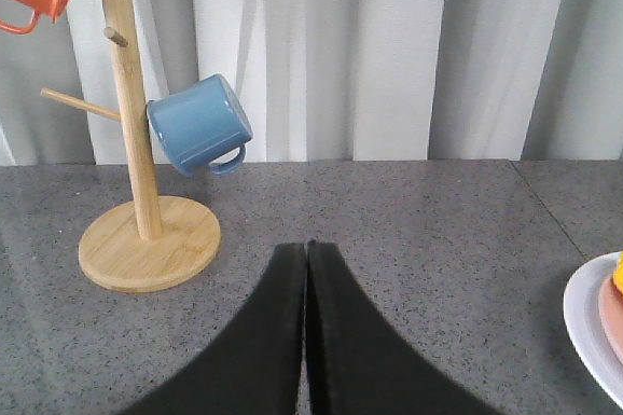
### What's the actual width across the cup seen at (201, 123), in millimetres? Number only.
75

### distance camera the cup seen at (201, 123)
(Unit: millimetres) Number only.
445

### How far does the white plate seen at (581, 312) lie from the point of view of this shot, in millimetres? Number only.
415

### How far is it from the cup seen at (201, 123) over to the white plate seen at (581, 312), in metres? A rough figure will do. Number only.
0.34

